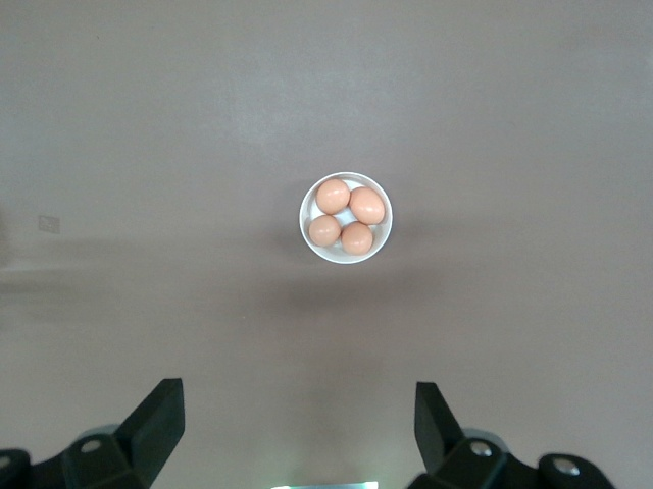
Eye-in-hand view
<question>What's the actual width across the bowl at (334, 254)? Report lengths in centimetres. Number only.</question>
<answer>12.2</answer>
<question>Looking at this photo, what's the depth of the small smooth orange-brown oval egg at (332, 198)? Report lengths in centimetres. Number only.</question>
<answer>50.0</answer>
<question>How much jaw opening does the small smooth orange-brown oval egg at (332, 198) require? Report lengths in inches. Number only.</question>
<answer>1.8</answer>
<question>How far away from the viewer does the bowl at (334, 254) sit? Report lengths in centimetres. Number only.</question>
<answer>52.4</answer>
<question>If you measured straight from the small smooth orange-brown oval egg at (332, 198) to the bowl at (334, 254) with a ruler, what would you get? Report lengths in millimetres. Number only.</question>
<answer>75</answer>
